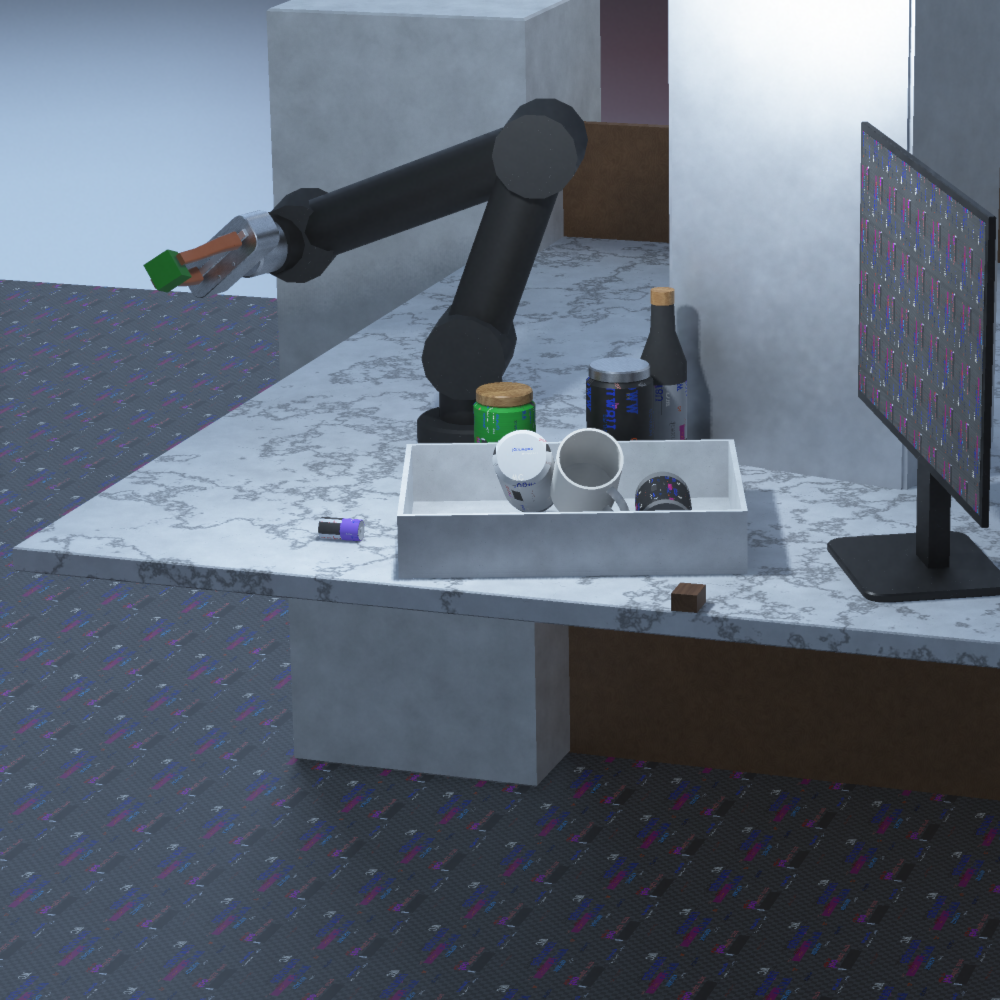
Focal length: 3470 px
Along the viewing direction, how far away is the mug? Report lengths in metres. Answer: 4.08 metres
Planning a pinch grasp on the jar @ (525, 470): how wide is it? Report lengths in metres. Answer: 0.07 metres
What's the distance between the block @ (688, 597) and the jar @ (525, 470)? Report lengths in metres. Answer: 0.30 metres
